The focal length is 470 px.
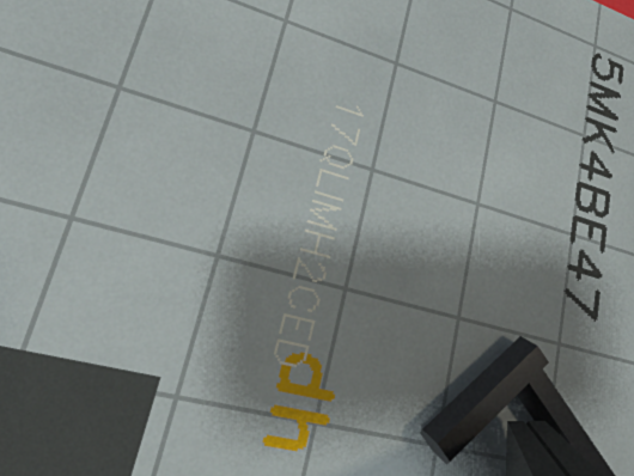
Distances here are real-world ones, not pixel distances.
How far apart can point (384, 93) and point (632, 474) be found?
0.10 meters

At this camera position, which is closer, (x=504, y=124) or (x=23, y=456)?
(x=23, y=456)

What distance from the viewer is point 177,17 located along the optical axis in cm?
8.7

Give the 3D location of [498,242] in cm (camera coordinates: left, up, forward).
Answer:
(-3.8, -0.1, 9.6)

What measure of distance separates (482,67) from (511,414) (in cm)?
7.4

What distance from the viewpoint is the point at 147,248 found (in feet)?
0.26

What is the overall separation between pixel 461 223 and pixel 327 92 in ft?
0.12

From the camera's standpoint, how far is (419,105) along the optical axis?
9.6cm

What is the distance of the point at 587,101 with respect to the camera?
107mm

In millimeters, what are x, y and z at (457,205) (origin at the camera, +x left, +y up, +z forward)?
(-29, 7, 95)

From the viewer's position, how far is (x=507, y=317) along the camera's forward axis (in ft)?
0.31

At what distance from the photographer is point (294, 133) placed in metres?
0.09

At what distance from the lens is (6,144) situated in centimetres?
7.7

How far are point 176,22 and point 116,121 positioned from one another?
2.2 cm

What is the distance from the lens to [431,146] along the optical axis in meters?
0.10

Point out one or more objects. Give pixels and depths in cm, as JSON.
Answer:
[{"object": "hex key", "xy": [497, 392], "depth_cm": 8.4}]

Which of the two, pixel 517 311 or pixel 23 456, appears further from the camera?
pixel 517 311
